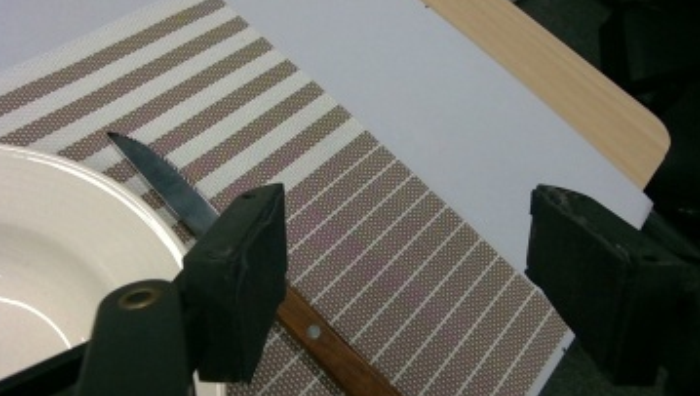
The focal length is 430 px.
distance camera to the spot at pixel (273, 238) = 8.8 centimeters
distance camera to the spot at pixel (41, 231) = 17.3 centimeters
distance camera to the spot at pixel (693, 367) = 5.8 centimeters
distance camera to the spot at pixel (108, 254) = 16.9 centimeters
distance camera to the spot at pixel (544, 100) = 30.4 centimeters
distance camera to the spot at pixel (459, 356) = 20.0 centimeters
